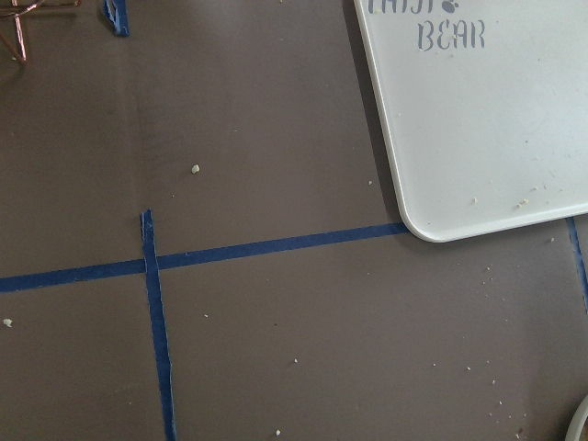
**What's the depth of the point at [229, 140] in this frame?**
~0.336 meters

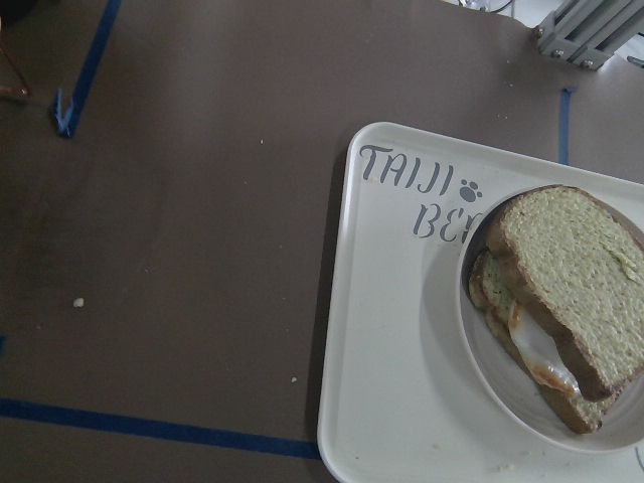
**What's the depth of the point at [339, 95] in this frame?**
~0.382 meters

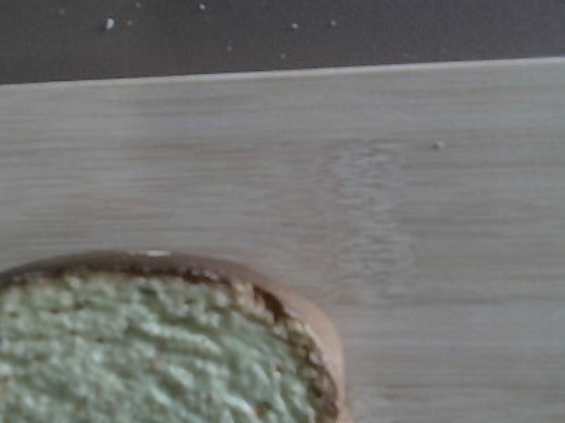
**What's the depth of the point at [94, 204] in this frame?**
~0.157 meters

